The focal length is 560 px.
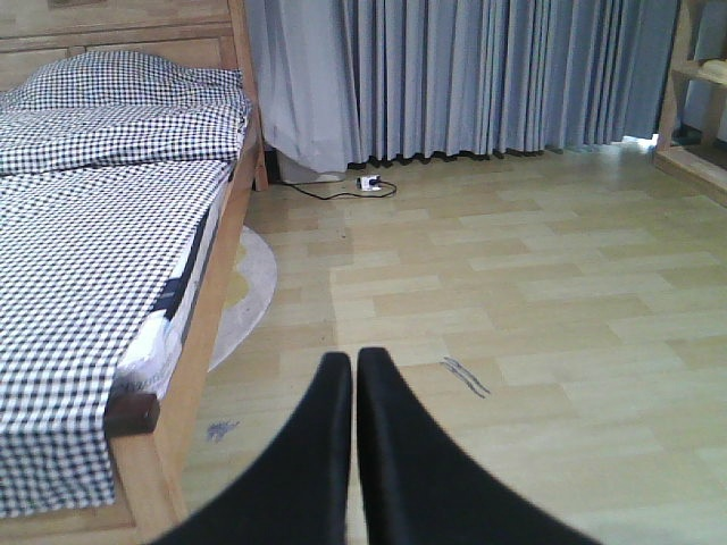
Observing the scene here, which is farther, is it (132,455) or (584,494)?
(584,494)

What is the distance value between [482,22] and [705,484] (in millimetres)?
2263

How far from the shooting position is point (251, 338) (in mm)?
1716

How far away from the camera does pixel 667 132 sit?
9.445 ft

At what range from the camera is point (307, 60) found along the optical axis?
8.768 feet

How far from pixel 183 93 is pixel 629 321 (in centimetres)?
187.1

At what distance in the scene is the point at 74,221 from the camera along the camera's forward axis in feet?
4.42

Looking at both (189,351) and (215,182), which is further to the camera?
(215,182)

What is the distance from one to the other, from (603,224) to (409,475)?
2.46 metres

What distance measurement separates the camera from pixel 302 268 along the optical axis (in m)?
2.10

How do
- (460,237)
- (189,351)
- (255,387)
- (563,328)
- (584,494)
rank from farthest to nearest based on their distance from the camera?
(460,237) > (563,328) > (255,387) > (584,494) > (189,351)

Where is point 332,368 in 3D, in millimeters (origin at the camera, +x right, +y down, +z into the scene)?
(-4, 24, 111)

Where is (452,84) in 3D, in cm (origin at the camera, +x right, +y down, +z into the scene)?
(51.7, -84.6, 291.2)

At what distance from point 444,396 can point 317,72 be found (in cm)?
178.0

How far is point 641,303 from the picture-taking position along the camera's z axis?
1.80 meters

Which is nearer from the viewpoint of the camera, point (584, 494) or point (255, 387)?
point (584, 494)

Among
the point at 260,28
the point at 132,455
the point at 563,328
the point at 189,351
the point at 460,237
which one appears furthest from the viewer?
the point at 260,28

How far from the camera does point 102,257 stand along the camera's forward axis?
3.846 ft

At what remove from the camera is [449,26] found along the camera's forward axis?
9.255ft

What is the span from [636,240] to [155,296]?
6.051 feet

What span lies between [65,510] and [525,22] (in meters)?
2.79

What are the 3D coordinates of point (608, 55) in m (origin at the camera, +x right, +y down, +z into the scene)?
(1.301, -0.987, 2.896)

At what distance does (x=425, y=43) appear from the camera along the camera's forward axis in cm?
282.1
